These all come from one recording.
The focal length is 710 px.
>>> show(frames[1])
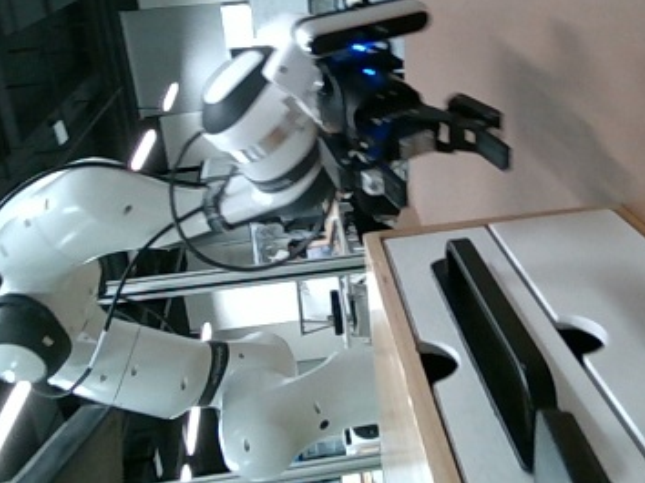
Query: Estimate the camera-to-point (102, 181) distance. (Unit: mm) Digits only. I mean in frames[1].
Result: 766
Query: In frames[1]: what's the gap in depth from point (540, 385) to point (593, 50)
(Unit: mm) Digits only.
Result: 242
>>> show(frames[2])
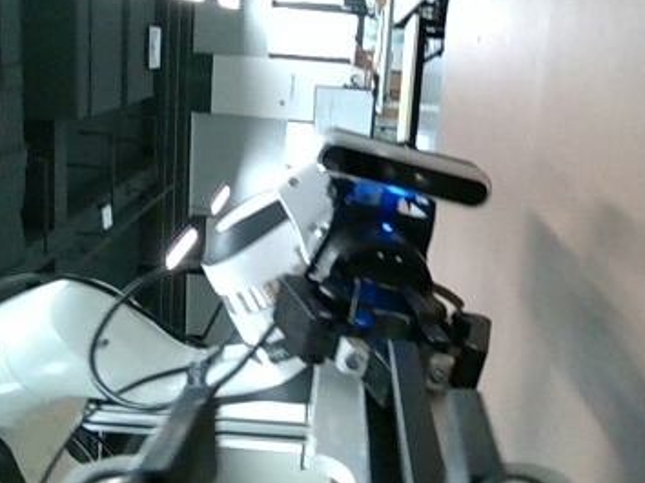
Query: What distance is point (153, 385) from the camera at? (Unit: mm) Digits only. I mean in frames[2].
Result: 685
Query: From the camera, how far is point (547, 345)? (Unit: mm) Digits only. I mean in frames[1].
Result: 383
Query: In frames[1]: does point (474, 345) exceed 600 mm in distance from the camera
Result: no
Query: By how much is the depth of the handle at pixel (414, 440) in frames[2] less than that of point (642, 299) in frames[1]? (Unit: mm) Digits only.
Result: 216
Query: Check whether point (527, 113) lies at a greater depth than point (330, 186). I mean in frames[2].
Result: yes
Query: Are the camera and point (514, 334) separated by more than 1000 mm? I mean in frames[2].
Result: no
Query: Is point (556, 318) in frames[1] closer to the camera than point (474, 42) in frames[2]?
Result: yes
